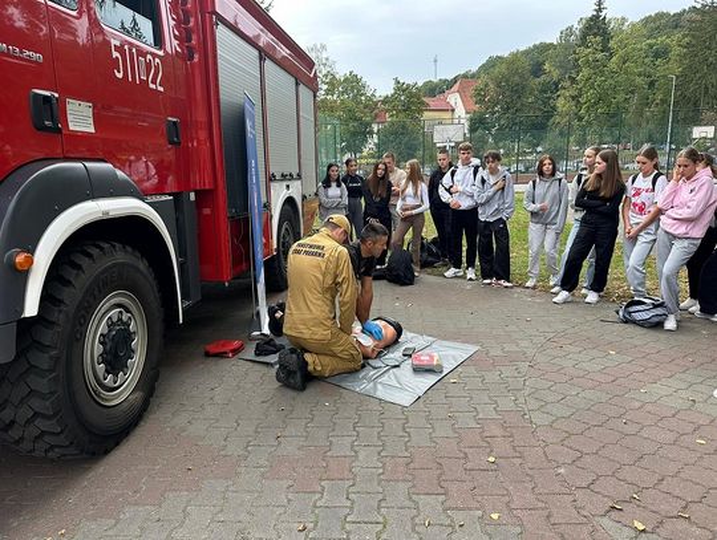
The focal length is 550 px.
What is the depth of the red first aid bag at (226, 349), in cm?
485.5
